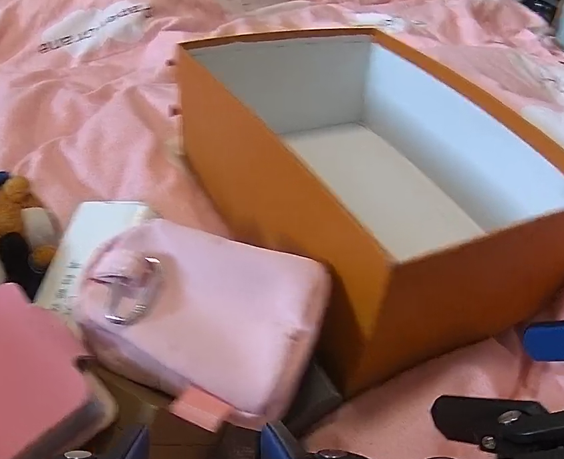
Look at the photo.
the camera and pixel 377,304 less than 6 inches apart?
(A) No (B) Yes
(A)
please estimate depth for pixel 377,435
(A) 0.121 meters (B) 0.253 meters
(B)
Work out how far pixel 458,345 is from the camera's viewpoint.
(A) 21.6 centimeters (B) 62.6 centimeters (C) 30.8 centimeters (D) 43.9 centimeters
(C)
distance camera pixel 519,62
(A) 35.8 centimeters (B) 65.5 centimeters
(B)
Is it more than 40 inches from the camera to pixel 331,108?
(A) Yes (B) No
(B)
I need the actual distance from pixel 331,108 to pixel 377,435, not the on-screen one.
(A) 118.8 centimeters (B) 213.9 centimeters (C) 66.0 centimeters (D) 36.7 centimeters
(D)
